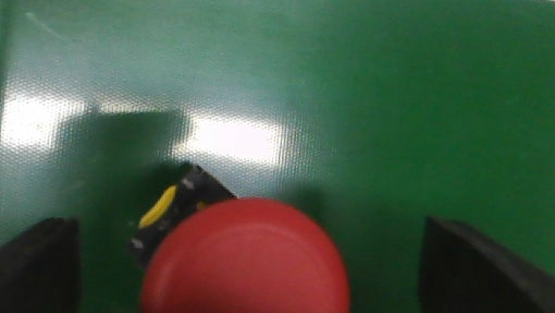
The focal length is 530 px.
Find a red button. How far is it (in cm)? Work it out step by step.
Location: (246, 289)
Edges: (140, 307), (348, 307)
Size in the image = 348 - 140 = 208 px
Physical size: about 4.1 cm
Depth = focal length * physical size / size in the image = 530 * 4.1 / 208 = 10.4 cm
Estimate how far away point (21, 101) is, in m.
0.16
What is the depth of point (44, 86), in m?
0.16
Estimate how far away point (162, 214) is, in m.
0.14
